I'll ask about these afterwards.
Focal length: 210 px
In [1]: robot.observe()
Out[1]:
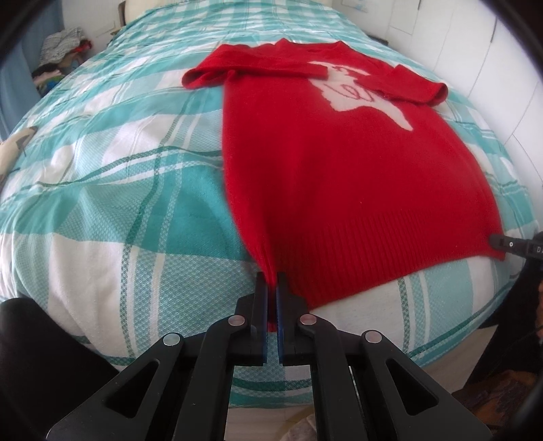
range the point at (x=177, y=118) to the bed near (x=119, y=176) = 91mm
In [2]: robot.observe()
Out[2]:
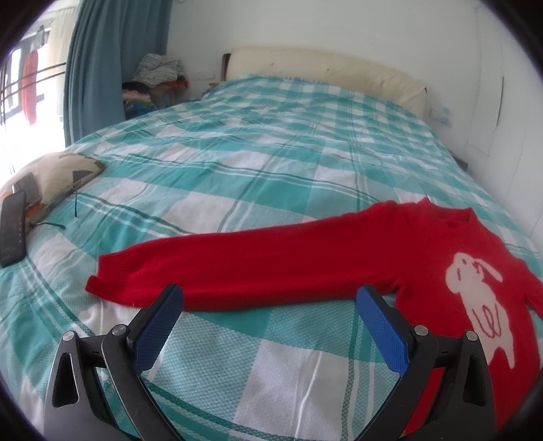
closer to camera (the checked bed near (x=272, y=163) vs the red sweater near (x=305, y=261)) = the red sweater
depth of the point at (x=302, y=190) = 319mm
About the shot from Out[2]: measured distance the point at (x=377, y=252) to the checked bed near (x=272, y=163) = 257mm
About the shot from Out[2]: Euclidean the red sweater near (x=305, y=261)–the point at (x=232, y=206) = 130mm
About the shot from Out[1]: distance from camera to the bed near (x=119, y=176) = 148mm
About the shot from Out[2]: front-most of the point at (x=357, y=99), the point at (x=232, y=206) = the point at (x=232, y=206)
